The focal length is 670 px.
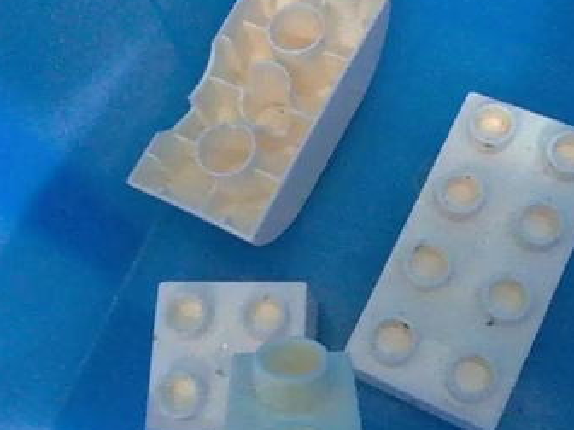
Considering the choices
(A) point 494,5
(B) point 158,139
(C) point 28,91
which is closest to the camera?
(C) point 28,91

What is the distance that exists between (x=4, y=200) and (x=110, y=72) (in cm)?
3.5

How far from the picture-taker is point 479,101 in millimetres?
142

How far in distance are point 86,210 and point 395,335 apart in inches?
2.86

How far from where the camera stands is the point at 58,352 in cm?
15.1

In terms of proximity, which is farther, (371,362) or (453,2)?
(453,2)

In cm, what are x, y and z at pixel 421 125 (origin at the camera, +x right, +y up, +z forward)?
(3.3, 2.1, 16.5)

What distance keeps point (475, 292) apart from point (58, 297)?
3.51 inches

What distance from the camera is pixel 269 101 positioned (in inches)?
5.80

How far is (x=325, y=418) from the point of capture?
2.90 inches

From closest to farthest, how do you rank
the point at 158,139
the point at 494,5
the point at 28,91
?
the point at 28,91 → the point at 158,139 → the point at 494,5

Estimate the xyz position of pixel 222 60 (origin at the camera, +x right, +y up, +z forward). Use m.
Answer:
(-0.014, 0.034, 0.151)

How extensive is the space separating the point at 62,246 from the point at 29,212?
1.4cm

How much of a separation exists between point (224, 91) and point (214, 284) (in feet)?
0.139

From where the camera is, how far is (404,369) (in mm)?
127

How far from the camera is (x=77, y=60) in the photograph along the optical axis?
133mm

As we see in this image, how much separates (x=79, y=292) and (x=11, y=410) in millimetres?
30

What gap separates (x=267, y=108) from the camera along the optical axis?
0.147m

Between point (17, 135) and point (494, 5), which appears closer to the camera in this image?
point (17, 135)

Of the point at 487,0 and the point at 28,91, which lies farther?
the point at 487,0

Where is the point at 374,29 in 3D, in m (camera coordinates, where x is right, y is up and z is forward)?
(0.020, 0.041, 0.153)

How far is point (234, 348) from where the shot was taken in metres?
0.131

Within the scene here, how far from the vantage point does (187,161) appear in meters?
0.146
